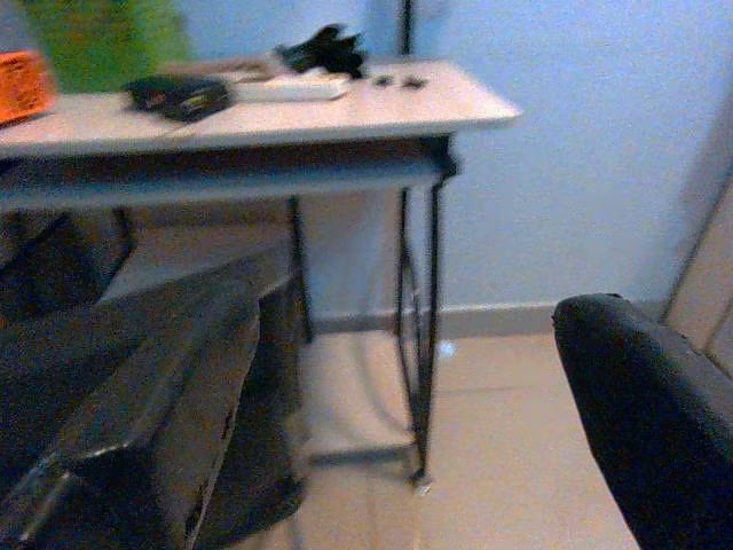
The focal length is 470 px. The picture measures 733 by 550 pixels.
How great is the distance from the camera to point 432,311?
2.391ft

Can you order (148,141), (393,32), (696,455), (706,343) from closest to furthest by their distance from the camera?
(696,455) < (148,141) < (393,32) < (706,343)

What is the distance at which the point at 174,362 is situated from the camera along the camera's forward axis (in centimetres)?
6.8

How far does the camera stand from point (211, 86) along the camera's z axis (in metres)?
0.507

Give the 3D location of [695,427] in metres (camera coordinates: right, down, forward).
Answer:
(0.042, 0.020, 0.060)

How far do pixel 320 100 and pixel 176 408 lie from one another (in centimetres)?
53.3

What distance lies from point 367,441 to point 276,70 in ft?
2.208

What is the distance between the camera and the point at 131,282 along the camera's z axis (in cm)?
82.9

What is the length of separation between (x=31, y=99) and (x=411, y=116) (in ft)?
1.350

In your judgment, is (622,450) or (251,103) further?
(251,103)

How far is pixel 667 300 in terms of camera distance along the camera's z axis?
1210 millimetres

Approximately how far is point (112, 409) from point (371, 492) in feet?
3.018

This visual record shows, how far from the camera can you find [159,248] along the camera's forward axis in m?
0.905

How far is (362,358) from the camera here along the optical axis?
1.075 m

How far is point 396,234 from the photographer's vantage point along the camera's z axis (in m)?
1.036

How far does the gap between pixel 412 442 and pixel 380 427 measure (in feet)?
0.225

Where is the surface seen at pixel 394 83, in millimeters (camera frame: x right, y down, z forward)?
(31, -254, 618)

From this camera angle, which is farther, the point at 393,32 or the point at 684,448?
the point at 393,32

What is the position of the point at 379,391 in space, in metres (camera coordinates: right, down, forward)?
(0.018, 0.249, 0.997)

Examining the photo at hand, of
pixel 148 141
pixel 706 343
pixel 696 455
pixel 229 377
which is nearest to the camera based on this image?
pixel 696 455

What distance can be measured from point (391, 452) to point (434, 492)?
111 mm

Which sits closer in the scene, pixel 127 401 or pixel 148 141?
pixel 127 401

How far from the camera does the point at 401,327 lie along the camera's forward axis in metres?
1.099
